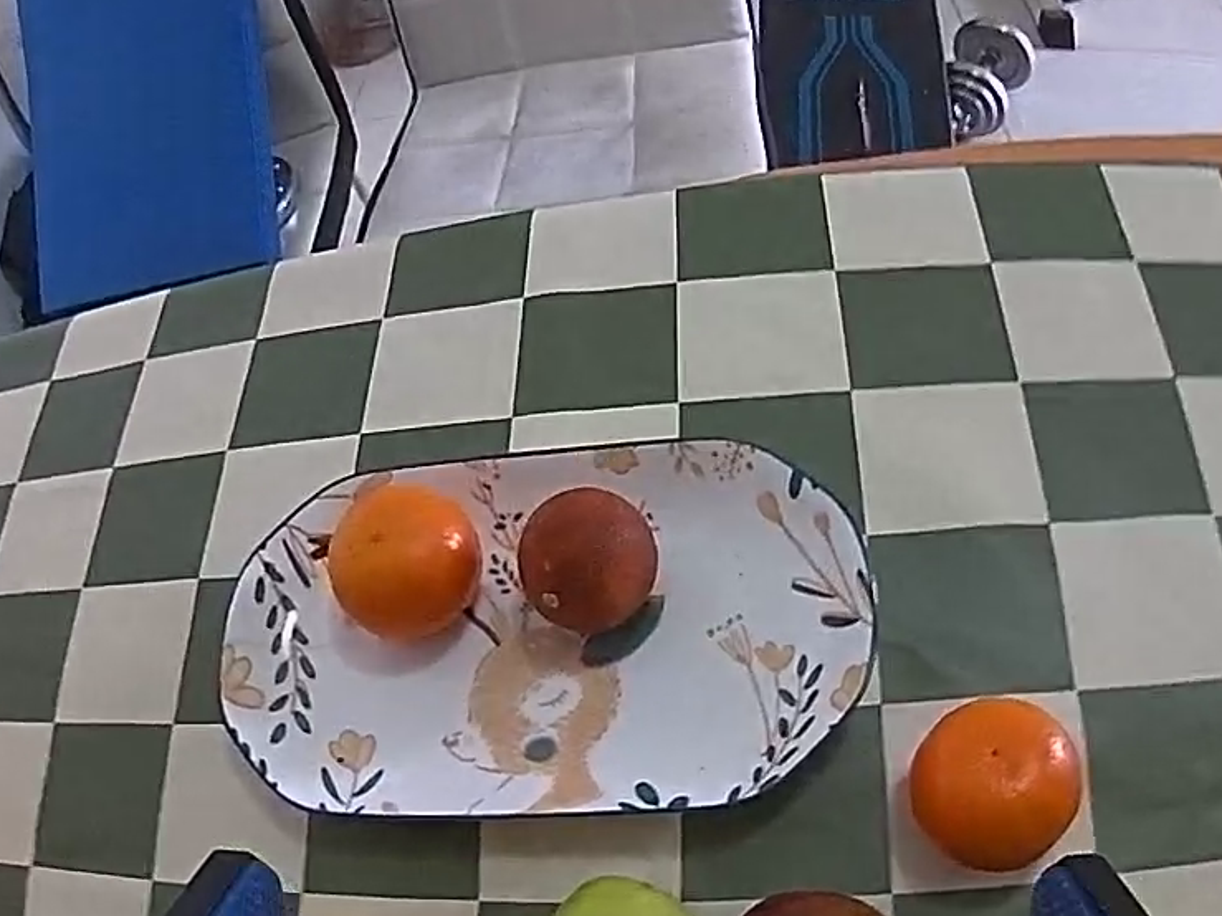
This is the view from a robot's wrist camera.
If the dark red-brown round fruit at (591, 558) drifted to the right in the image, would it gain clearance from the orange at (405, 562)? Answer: Yes
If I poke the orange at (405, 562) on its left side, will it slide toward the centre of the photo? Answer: Yes
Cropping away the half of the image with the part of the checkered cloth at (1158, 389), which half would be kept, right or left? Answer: Left
